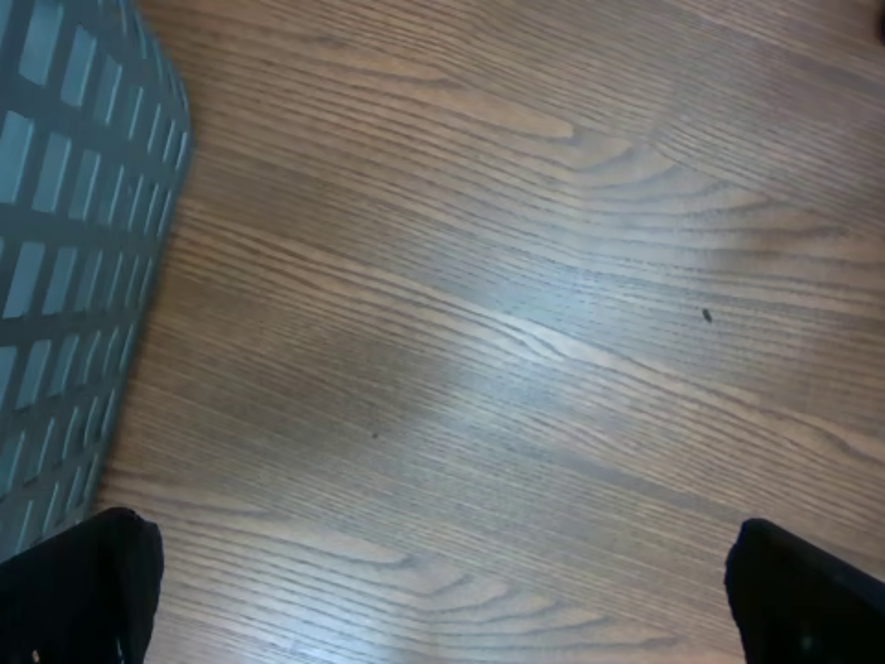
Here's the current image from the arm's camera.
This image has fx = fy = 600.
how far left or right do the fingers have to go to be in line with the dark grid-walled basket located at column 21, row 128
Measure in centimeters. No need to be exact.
13 cm to the left.

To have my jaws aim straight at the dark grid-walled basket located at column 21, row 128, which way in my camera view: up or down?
Up.

